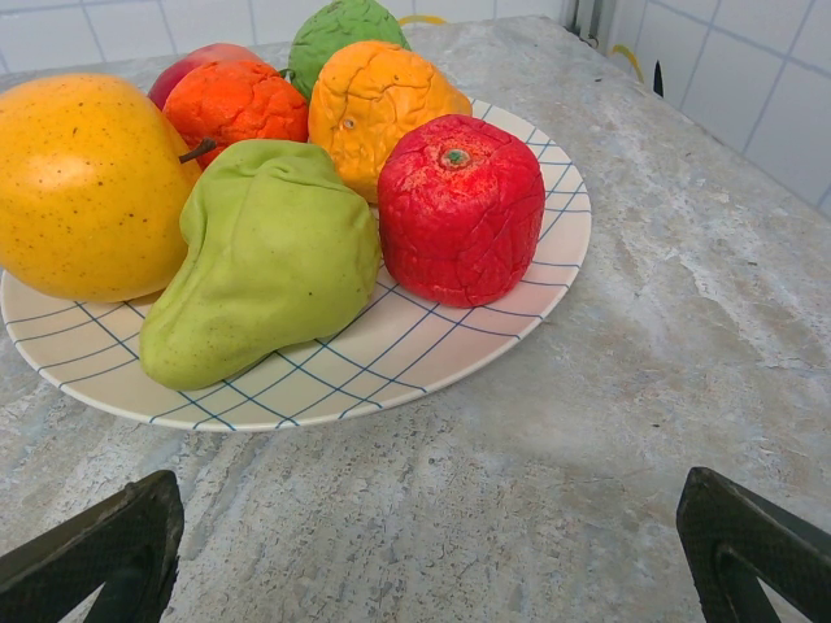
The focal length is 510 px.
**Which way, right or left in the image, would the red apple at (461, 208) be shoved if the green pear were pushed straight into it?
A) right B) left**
A

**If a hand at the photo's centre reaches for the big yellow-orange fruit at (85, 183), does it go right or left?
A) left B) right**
A

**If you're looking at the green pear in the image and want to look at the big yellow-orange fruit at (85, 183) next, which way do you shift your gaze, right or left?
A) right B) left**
B

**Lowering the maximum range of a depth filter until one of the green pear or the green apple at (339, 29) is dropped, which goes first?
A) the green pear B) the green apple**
B

